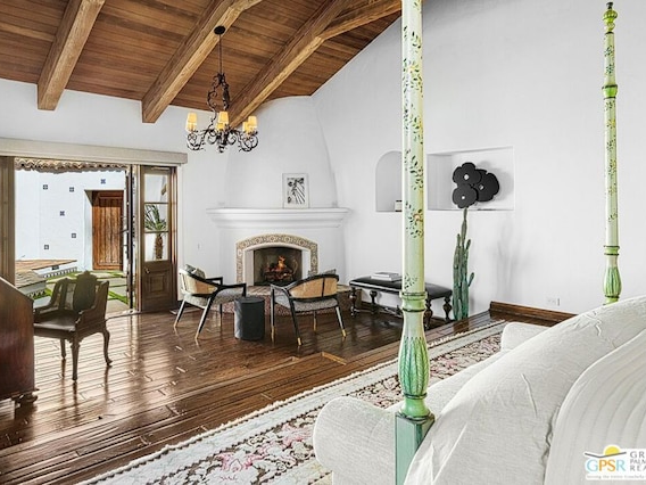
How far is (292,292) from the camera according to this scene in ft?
17.0

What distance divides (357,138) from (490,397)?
598cm

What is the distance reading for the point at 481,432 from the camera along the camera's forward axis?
106 cm

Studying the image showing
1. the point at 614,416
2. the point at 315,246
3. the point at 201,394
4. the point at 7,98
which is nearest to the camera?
the point at 614,416

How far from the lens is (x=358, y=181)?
22.4 ft

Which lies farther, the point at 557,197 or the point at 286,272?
the point at 286,272

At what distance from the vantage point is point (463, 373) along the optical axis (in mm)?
2106

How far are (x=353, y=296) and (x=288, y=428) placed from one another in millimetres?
4121

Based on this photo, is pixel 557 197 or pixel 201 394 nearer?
pixel 201 394

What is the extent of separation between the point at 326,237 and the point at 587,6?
4.27m

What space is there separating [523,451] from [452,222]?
15.9ft

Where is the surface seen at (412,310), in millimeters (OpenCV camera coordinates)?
(245, 186, 1263)

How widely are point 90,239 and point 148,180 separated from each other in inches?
200

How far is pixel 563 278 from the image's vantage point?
4775 mm

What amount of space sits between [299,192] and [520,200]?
3.28m

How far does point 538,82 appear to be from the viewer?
484cm

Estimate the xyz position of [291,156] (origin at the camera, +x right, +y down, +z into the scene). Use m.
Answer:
(-0.48, -1.33, 7.13)

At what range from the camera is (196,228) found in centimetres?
711

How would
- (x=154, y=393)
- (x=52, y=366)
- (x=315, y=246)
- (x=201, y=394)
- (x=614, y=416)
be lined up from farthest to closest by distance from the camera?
(x=315, y=246), (x=52, y=366), (x=154, y=393), (x=201, y=394), (x=614, y=416)

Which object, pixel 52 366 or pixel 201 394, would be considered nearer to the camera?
pixel 201 394

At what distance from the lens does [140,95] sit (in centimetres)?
638

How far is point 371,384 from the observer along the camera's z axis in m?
3.02

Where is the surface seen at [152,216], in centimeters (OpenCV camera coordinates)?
(-250, -38, 680)
